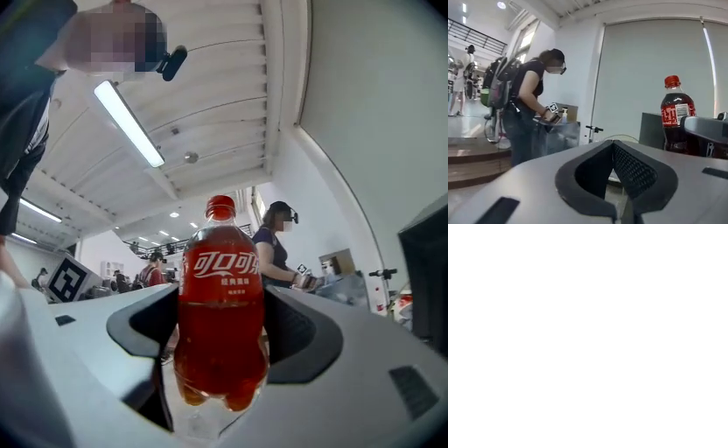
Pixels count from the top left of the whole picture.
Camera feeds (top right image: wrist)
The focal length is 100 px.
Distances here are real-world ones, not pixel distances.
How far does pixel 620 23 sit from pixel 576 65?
1.09m

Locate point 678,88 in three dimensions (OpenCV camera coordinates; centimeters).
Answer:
(15.3, -3.5, 12.4)

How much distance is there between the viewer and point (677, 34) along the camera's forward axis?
0.77m

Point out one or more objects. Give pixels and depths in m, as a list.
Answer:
- bottle [675, 118]: 0.117 m

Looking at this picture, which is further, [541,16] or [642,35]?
[541,16]

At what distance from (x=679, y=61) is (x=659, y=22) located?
763mm

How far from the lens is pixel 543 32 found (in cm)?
219.9

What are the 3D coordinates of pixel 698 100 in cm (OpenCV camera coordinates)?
(133.8, -6.0, 76.4)

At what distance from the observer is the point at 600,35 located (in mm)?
1411

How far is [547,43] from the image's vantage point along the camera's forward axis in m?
2.01

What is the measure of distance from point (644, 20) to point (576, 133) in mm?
2070

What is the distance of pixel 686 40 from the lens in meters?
0.71

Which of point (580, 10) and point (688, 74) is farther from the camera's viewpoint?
point (580, 10)

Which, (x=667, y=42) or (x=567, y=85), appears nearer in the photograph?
(x=667, y=42)

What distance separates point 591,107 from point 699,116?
1534 mm

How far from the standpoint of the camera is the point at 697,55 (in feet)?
2.20

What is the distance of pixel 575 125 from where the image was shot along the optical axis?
1344 mm

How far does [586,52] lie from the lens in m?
1.40
